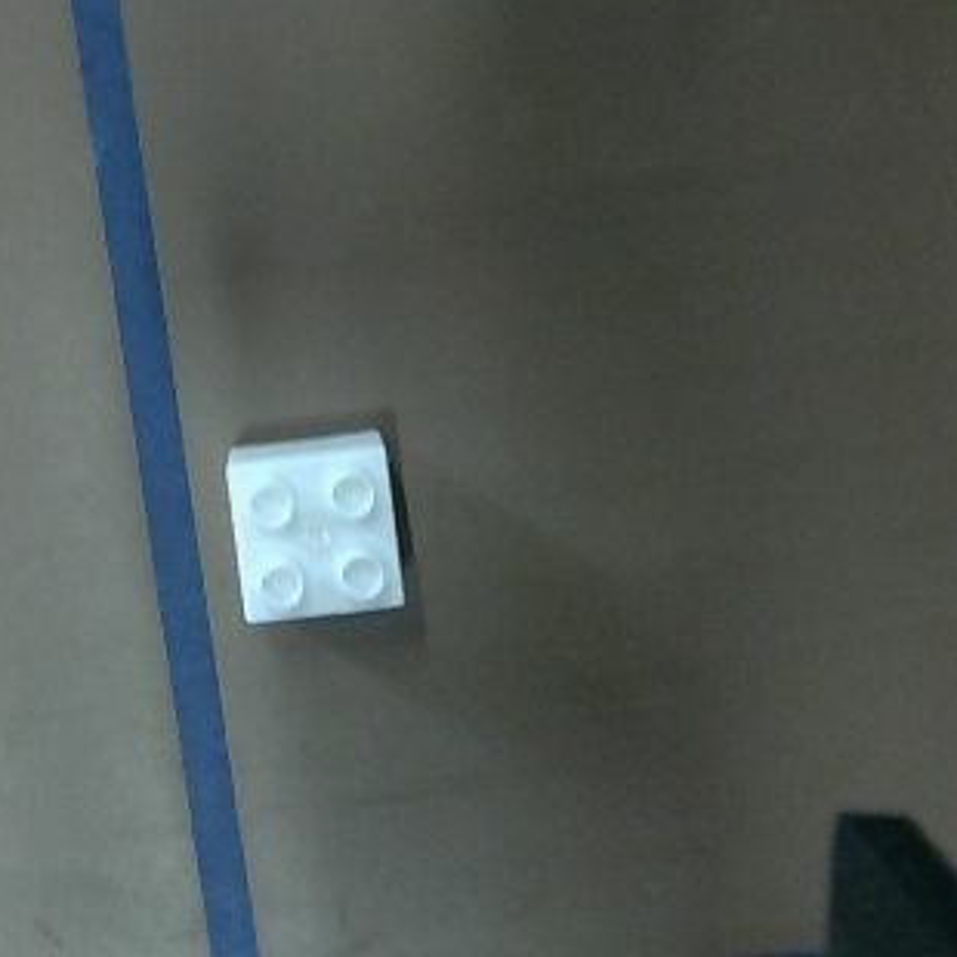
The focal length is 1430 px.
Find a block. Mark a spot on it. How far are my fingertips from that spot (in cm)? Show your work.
Where the fingertips would meet: pixel (400, 834), depth ~ 16.0 cm
Block: pixel (313, 498), depth ~ 28.8 cm
Forward = object depth - fingertip depth = 28.8 - 16.0 = 12.8 cm
Right of the fingertips ~ -0.8 cm
Down from the fingertips ~ -2.2 cm
Distance = sqrt(forward**2 + right**2 + down**2) = sqrt(12.8**2 + (-0.8)**2 + (-2.2)**2) = 13.0 cm
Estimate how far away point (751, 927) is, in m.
0.311
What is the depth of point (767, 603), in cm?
30.4
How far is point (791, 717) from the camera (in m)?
0.306
